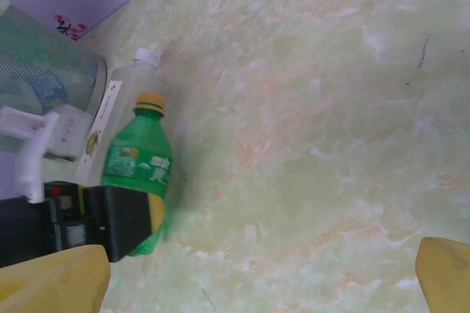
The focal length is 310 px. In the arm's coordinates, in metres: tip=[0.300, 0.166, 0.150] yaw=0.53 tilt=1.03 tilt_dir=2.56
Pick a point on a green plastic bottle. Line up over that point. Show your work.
Green plastic bottle: at (138, 163)
Spot straight below the gripper: (391, 266)
Gap right in the image ≈ -0.193 m
Gap up in the image ≈ 0.097 m
Image right, in the arm's axes = (cos(yaw), sin(yaw)) = (cos(0.53), sin(0.53)) = (0.863, 0.506)
Image up, in the arm's axes = (-sin(yaw), cos(yaw)) = (-0.506, 0.863)
Move = gap right · image right + gap up · image up = -0.193 · (0.863, 0.506) + 0.097 · (-0.506, 0.863) = (-0.216, -0.014) m
New position = tip + move = (0.300, 0.166) + (-0.216, -0.014) = (0.084, 0.152) m
Length of the move = √((-0.216)² + (-0.014)²) = 0.216 m
Lined up before moving (within 0.02 m)? 0.216 ≥ 0.02, so no
